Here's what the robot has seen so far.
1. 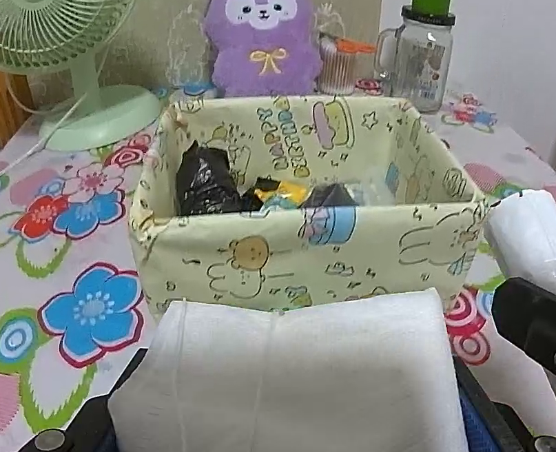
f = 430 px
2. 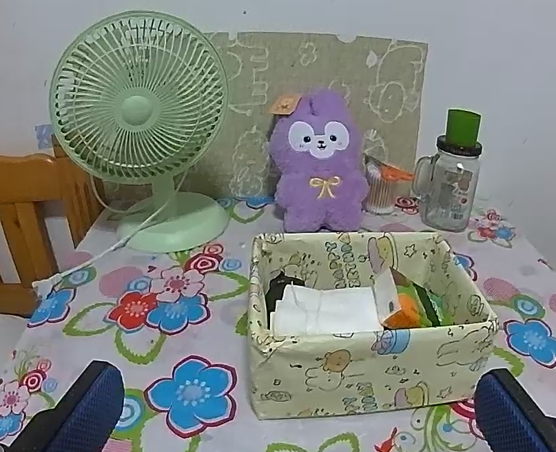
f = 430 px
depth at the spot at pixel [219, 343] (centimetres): 42.0
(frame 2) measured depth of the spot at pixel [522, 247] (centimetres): 58.7
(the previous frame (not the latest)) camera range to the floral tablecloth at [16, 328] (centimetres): 26.4
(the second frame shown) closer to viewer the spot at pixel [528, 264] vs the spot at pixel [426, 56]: spot at pixel [528, 264]
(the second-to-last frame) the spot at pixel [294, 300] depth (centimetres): 24.1
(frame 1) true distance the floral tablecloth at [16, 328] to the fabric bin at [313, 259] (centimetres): 22.4
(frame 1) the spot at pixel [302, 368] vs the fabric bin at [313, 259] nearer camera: spot at pixel [302, 368]
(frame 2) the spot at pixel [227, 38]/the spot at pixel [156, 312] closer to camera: spot at pixel [156, 312]
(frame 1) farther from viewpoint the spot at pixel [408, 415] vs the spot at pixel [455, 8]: spot at pixel [455, 8]
